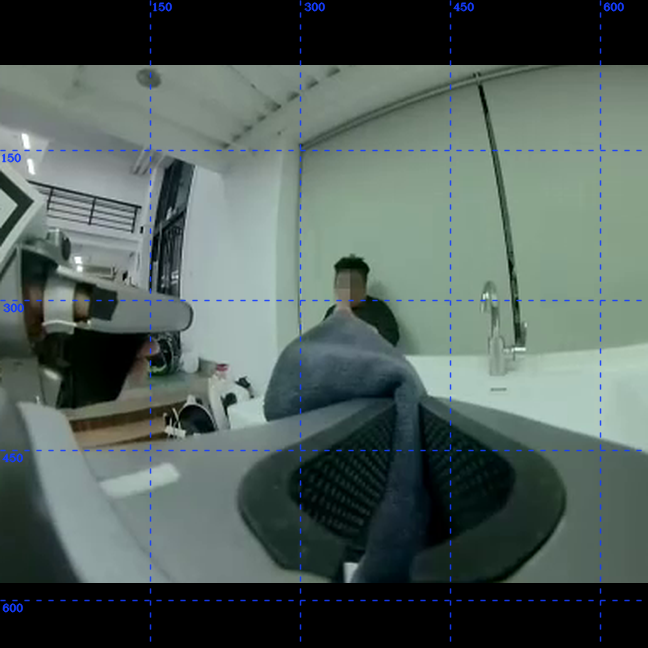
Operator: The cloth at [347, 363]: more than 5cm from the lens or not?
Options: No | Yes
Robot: Yes
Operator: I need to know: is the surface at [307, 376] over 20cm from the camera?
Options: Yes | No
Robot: No
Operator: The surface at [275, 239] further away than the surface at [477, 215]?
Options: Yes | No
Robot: Yes
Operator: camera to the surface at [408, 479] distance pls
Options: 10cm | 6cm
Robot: 10cm
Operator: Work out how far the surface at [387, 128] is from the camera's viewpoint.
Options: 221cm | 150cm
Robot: 150cm
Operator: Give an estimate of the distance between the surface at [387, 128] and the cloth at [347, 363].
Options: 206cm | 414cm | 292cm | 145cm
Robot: 206cm
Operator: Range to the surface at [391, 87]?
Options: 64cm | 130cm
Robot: 130cm
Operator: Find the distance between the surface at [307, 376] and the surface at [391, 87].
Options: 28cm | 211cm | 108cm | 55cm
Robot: 211cm
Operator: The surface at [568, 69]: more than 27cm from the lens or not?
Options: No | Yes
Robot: Yes
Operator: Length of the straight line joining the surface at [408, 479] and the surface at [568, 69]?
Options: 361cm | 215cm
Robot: 215cm
